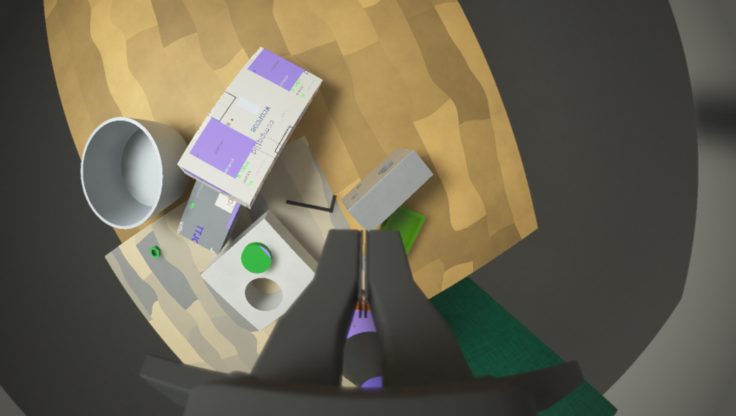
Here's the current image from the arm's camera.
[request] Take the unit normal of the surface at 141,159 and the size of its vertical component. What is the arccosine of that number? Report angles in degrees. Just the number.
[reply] 0
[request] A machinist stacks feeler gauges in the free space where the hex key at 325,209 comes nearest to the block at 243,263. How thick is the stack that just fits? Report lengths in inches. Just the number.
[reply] 0.7
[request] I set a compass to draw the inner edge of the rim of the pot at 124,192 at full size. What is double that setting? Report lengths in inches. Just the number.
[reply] 3.9
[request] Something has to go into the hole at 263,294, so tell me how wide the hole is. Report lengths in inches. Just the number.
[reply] 1.7
